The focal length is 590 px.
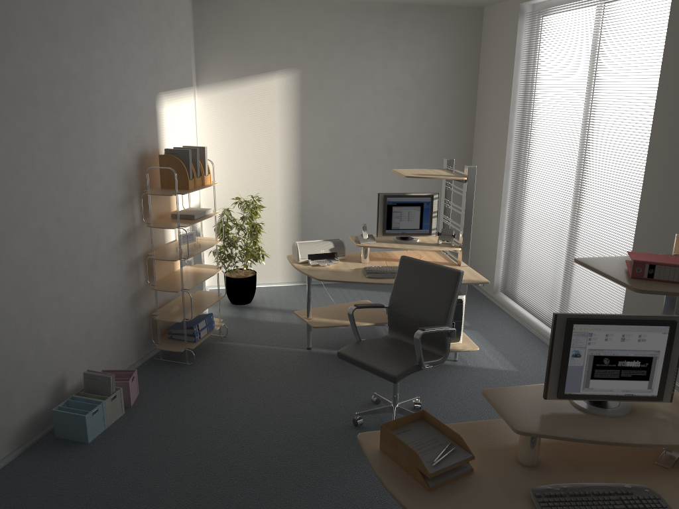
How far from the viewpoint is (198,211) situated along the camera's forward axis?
478cm

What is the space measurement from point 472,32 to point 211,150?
303 cm

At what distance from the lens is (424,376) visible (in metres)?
4.56

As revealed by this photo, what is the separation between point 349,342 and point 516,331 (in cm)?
159

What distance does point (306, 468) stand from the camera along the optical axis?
11.3 feet

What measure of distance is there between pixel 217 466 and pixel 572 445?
6.60 feet

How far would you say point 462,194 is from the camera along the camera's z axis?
192 inches

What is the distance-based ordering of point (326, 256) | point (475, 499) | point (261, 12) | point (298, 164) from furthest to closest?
point (298, 164), point (261, 12), point (326, 256), point (475, 499)

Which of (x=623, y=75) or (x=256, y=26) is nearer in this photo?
(x=623, y=75)

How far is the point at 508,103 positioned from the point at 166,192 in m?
3.41

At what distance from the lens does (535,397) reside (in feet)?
8.23

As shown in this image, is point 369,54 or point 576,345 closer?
point 576,345

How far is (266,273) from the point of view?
655 cm

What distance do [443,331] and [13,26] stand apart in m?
3.01

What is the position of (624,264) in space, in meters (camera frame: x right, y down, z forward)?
(1.16, 0.04, 2.40)

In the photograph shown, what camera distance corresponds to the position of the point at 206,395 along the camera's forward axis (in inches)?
167

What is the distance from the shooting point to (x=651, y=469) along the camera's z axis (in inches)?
90.5

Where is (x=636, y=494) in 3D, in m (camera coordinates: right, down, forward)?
(1.08, 0.87, 2.13)

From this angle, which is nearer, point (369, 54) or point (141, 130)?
point (141, 130)

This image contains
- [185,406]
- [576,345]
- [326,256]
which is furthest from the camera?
[326,256]

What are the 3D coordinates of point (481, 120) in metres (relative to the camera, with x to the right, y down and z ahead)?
(1.54, -1.45, 6.37)

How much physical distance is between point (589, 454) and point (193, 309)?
3.29 meters

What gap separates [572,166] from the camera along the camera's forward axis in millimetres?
5064
